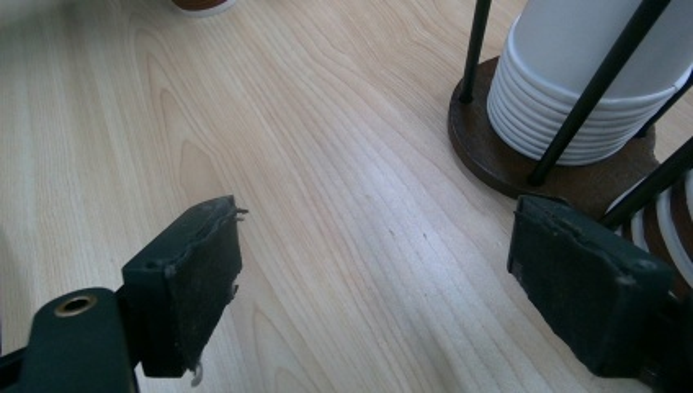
the depth at the point at (x=494, y=377)? In meters, please. -> 0.15
What's the depth of the point at (x=121, y=136) in this frame? In meters, please. -> 0.25
What's the camera's distance to the point at (x=190, y=144)? In meters, please. -> 0.24
If you measured from the camera, would the point at (x=190, y=151) or the point at (x=427, y=17) be closer? -> point at (x=190, y=151)
